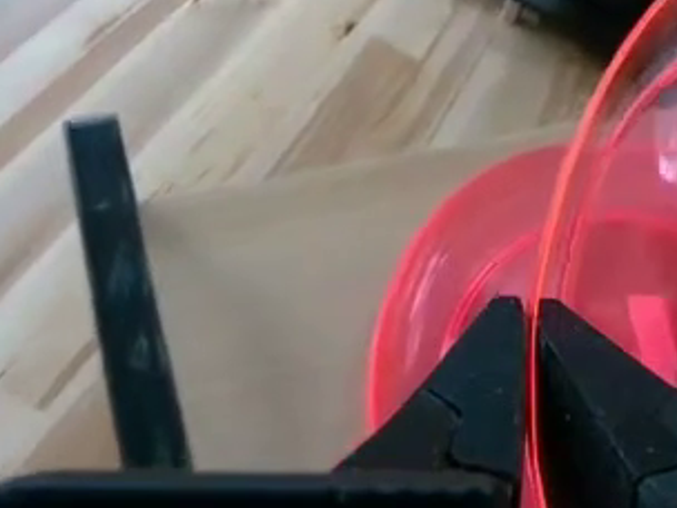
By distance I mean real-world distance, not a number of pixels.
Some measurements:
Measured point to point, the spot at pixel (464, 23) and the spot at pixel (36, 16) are 24.6 centimetres apart.
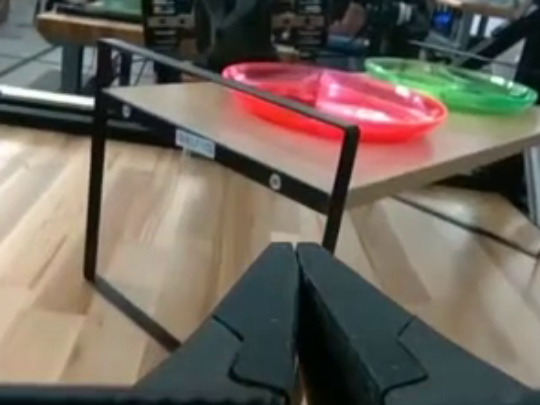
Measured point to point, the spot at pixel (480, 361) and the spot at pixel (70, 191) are 57.3 centimetres apart.
